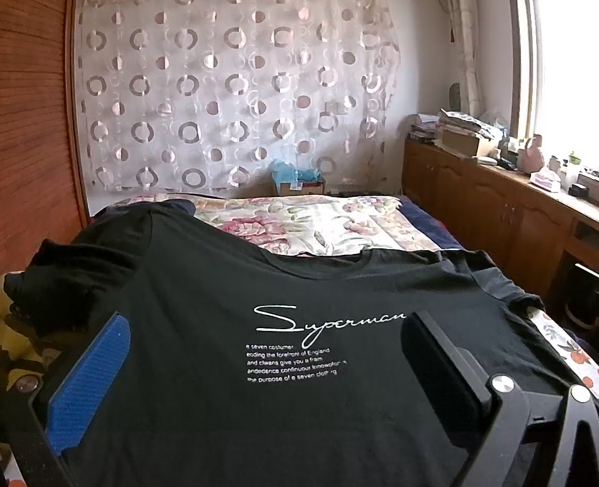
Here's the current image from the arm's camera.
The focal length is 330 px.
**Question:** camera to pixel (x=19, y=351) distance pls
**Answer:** around 32.3 cm

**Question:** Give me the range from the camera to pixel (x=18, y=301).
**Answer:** around 24.2 cm

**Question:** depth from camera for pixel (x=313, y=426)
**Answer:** around 24.5 cm

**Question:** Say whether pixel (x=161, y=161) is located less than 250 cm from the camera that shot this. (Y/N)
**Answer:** Y

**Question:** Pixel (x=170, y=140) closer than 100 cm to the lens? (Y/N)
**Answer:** N

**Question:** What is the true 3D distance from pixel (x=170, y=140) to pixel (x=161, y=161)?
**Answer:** around 15.5 cm

